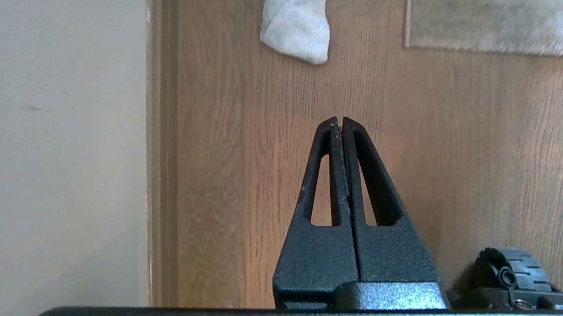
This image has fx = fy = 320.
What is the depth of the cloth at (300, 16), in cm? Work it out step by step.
Physical size ~ 10.6 cm
Opposite edges: (262, 14), (327, 19)
Size in the image = sqrt((327 - 262)**2 + (19 - 14)**2) = 65 px
Depth = focal length * physical size / size in the image = 320 * 10.6 / 65 = 52.2 cm
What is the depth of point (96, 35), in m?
0.370
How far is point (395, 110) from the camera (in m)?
0.575
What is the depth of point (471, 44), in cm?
55.1
